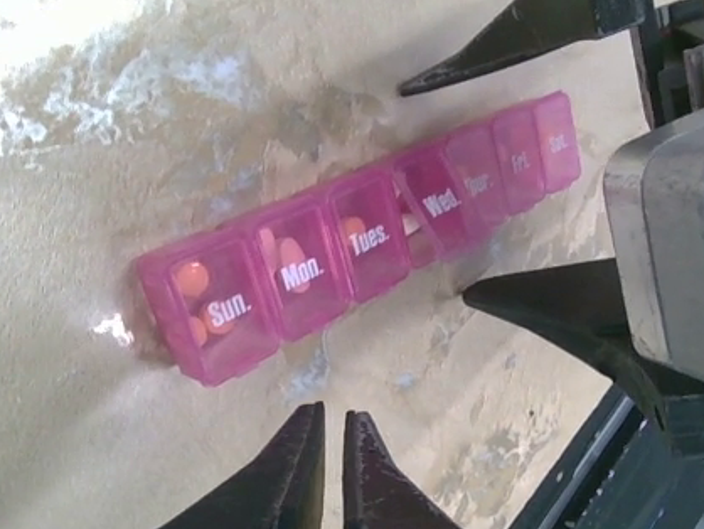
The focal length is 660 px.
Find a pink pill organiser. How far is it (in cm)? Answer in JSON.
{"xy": [245, 288], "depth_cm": 18.5}
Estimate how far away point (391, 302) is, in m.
0.254
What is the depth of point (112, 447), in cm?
18.7
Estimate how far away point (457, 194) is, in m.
0.238
